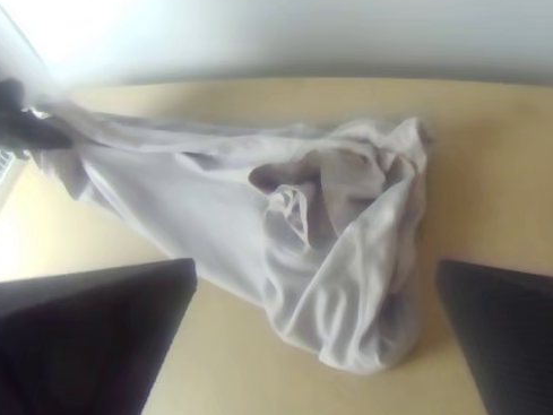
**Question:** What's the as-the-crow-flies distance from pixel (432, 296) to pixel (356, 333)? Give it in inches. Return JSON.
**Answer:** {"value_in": 3.0}

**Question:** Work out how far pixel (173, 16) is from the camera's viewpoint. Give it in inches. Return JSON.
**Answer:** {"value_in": 25.2}

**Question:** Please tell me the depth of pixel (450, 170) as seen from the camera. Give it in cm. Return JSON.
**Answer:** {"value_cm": 36.9}

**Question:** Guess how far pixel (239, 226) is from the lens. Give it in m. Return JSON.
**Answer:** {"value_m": 0.429}

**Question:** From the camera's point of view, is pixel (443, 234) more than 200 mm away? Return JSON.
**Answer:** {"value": true}

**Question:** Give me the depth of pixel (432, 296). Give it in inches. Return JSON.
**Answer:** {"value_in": 12.4}

